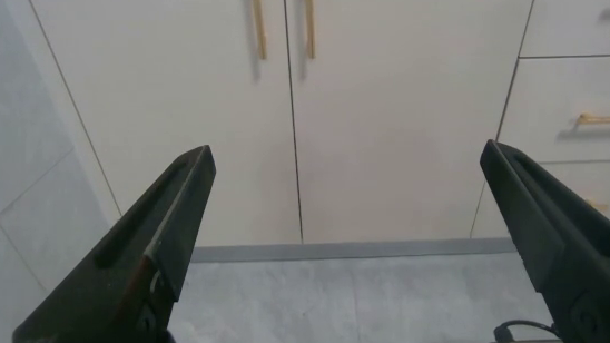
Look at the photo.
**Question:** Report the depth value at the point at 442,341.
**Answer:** Approximately 78.7 cm.

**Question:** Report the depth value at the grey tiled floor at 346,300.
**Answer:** Approximately 87.2 cm.

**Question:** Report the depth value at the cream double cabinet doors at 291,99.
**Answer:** Approximately 64.2 cm.

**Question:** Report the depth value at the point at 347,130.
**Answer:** Approximately 67.9 cm.

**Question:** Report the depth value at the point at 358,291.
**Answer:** Approximately 88.7 cm.

